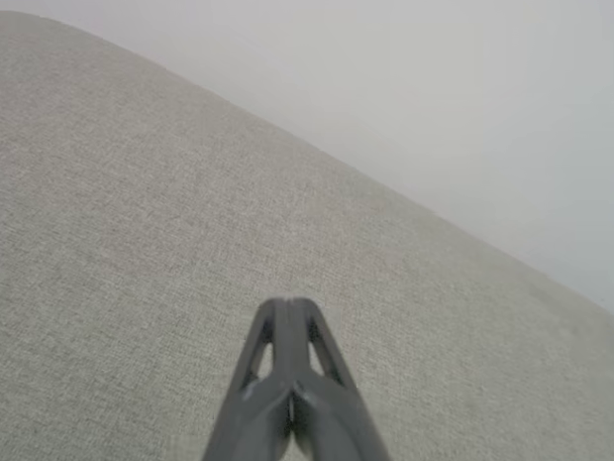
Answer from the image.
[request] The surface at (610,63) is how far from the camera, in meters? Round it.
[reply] 0.59 m
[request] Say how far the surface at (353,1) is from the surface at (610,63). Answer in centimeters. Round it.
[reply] 31 cm
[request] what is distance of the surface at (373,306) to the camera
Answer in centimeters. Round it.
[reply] 30 cm
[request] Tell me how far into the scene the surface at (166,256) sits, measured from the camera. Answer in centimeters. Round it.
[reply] 25 cm
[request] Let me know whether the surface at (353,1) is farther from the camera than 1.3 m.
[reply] no
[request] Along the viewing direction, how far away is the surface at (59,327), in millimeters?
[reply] 199 mm
